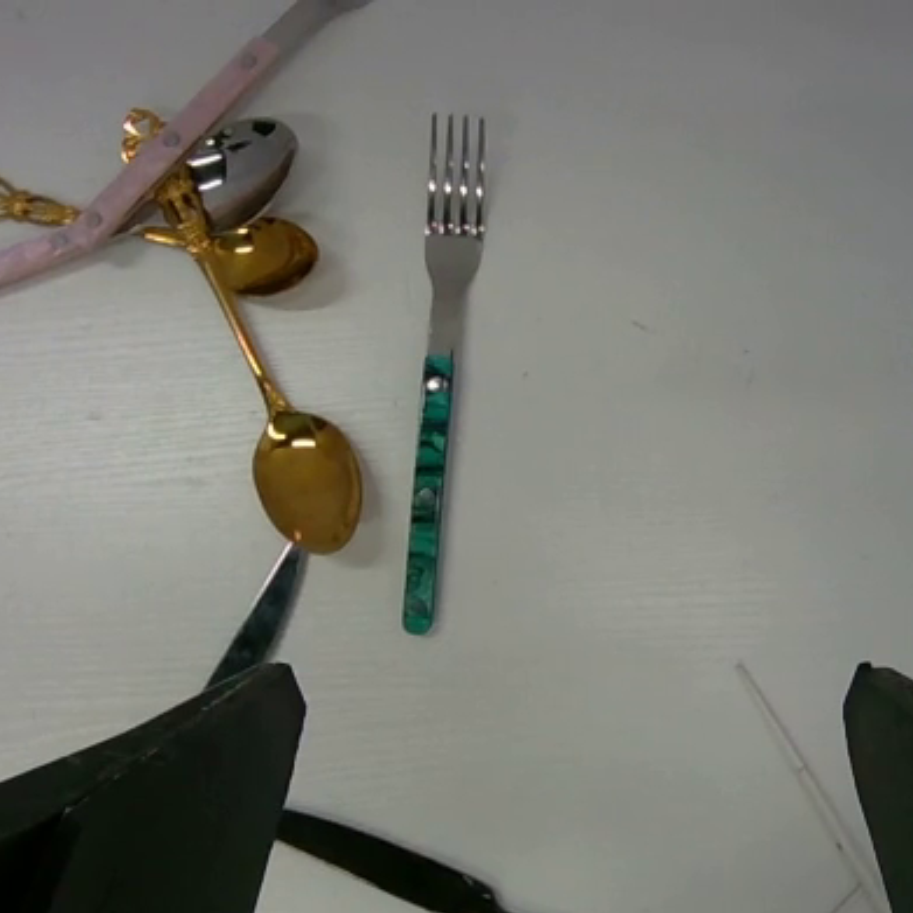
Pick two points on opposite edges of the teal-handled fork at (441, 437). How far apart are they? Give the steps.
Real size: about 21.8 cm
Edges: (430, 630), (461, 119)
Size in pixels = sqrt((461 - 430)^2 + (630 - 119)^2) = 512 px
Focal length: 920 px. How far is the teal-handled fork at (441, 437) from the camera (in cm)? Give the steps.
Distance from the camera = focal length * real size / size in pixels = 920 * 21.8 / 512 = 39.2 cm
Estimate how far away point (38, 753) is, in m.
0.379
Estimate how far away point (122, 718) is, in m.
0.380
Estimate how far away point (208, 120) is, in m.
0.378
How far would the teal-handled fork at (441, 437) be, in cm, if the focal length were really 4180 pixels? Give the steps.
Distance from the camera = focal length * real size / size in pixels = 4180 * 21.8 / 512 = 178.0 cm
